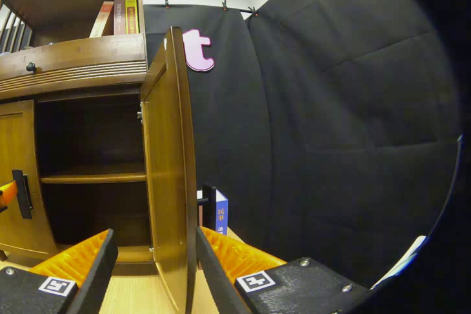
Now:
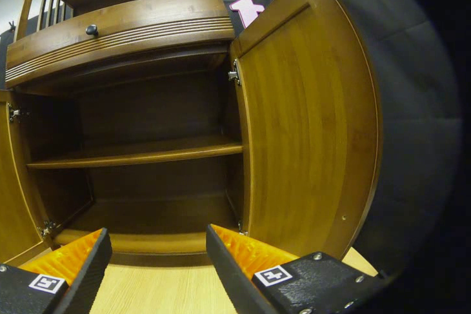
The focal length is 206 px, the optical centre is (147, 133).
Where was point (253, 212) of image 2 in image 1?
[154, 234]
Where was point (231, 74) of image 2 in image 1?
[138, 114]
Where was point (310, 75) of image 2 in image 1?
[166, 126]
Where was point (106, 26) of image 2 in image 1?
[45, 64]
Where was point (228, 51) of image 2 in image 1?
[139, 93]
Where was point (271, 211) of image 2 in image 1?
[160, 231]
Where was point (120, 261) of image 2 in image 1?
hidden
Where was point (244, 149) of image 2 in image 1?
[146, 178]
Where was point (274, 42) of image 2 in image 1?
[156, 94]
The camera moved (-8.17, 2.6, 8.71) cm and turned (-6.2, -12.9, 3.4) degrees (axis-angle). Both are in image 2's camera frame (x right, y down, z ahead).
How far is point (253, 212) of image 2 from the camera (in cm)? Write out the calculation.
Match in image 1: (154, 234)
Lens distortion: too large to triangulate
Depth: about 34.1 cm
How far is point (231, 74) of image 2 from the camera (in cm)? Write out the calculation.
Match in image 1: (138, 114)
Lens distortion: too large to triangulate
Depth: about 36.5 cm
